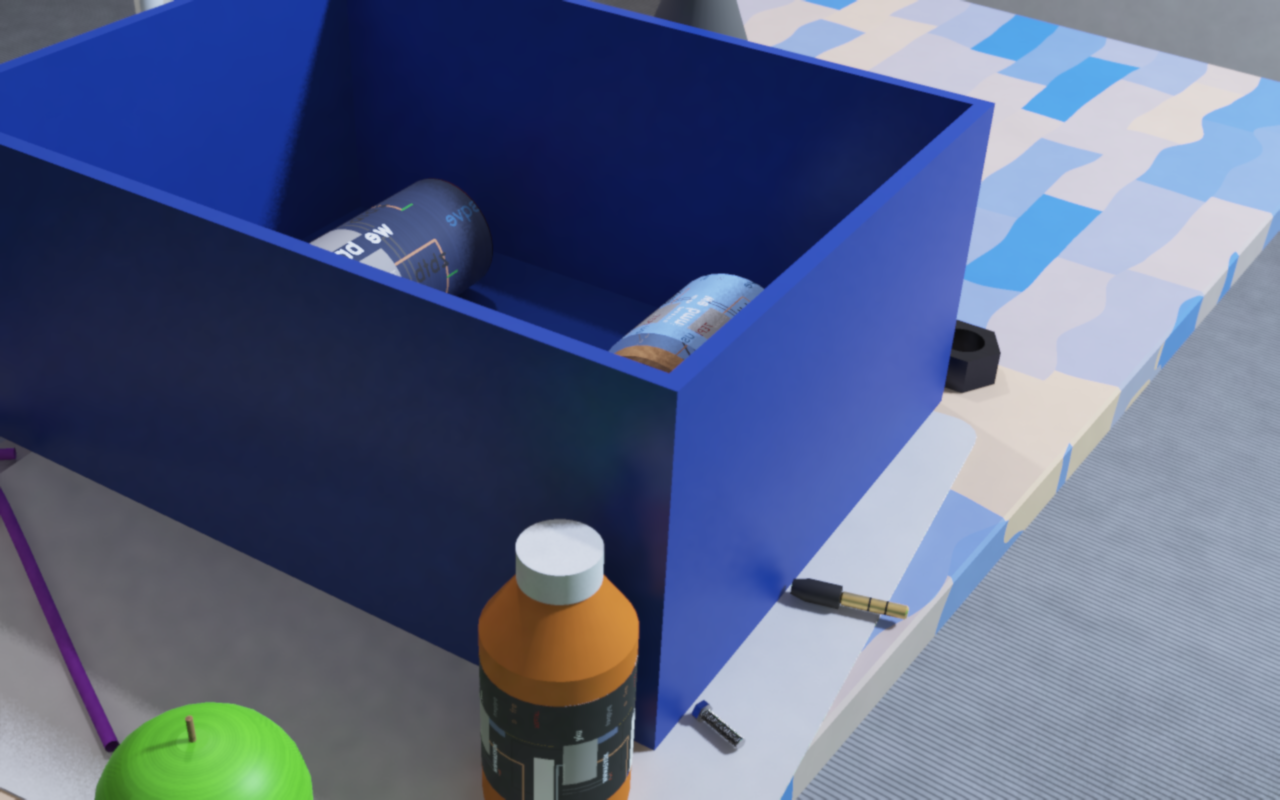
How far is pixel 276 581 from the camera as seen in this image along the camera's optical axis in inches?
26.73

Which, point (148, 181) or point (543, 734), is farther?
point (148, 181)

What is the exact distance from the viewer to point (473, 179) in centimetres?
91.4

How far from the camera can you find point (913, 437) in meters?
0.79

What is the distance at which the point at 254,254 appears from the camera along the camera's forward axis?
592 millimetres

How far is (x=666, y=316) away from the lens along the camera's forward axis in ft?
2.40

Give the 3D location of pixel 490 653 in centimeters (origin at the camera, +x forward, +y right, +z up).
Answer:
(53.0, -5.2, -8.7)

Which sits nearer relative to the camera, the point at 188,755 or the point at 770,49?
the point at 188,755

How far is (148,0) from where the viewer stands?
1861 millimetres

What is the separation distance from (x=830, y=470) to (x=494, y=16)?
336 mm

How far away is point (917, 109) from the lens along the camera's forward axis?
740 millimetres

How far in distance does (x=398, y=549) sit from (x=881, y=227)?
9.46 inches

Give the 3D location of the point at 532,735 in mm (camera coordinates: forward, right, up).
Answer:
(536, -38, -117)

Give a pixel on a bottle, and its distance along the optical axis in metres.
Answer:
[557, 673], 0.520 metres

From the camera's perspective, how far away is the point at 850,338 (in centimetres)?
65.1

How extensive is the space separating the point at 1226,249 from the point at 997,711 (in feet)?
3.29

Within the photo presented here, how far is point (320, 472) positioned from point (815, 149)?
0.31 m

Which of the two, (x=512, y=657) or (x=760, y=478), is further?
(x=760, y=478)
